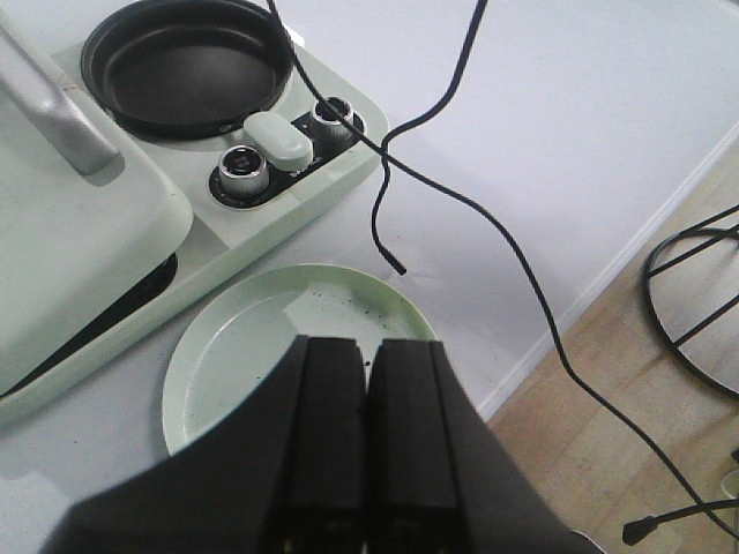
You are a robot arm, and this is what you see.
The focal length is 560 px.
**Question:** is the spot at [388, 287] more distant from the lens than the spot at [610, 329]
**Answer:** nope

**Question:** In terms of distance to the camera, which is greater: the spot at [611, 431] or the spot at [446, 365]?
**Answer:** the spot at [611, 431]

**Question:** If I drew a straight line from the spot at [575, 384] to the spot at [388, 287], how long would it be? Round it.
**Answer:** 3ft

**Question:** the depth at the spot at [642, 399]? Round it.
**Answer:** 4ft

**Question:** Work out how far the spot at [610, 329] is from the spot at [446, 365]. Round it.
**Answer:** 4ft

**Question:** What's the depth to the spot at [590, 331]? Round it.
**Answer:** 4ft

**Question:** depth from camera for the spot at [575, 384]
Round it.
**Answer:** 4ft

